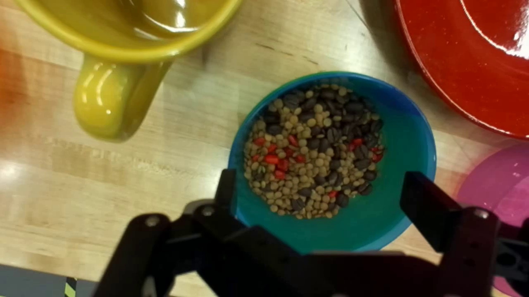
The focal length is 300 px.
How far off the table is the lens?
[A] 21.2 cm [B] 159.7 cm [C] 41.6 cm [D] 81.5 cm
[A]
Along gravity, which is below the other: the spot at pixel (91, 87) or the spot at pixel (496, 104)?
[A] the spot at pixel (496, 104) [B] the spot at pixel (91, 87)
[A]
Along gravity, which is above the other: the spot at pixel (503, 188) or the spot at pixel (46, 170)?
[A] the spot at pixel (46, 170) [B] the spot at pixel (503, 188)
[B]
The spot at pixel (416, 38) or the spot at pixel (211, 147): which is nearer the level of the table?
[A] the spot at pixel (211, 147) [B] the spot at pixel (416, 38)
[A]
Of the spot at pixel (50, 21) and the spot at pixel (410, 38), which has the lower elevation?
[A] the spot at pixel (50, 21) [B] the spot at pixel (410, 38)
[B]
